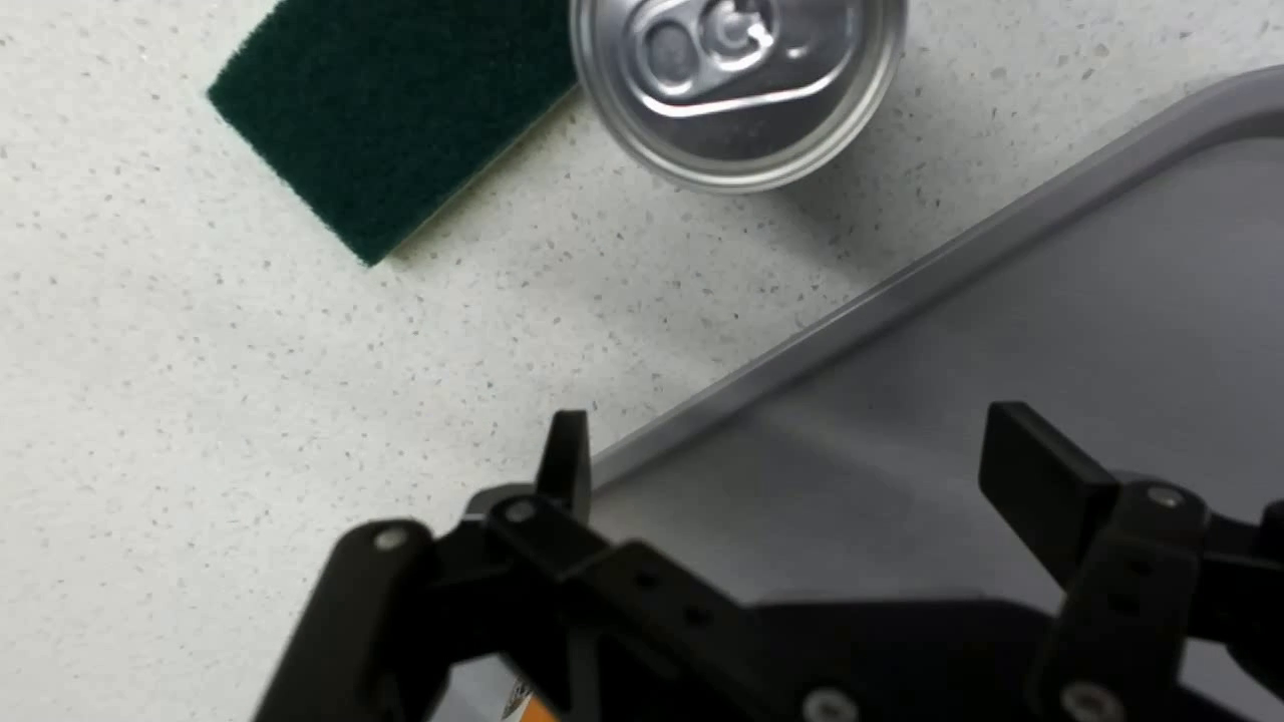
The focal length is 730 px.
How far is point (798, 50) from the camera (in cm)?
11.8
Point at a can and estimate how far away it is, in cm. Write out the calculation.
Location: (733, 83)
Endpoints: (589, 96), (883, 96)
Apparent size = 883 - 589 = 294 px
Actual size ≈ 4.9 cm
Depth = focal length · actual size / apparent size = 730 · 4.9 / 294 = 12.2 cm
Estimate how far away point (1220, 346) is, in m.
0.233
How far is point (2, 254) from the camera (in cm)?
26.9
